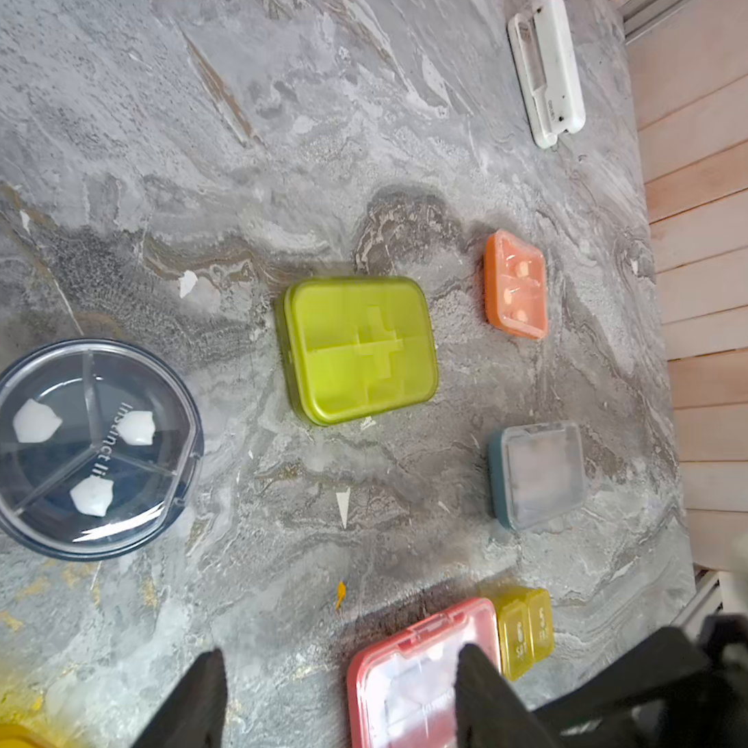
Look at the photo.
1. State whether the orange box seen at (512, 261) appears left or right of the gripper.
right
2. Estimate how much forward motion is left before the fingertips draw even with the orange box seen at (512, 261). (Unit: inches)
11.4
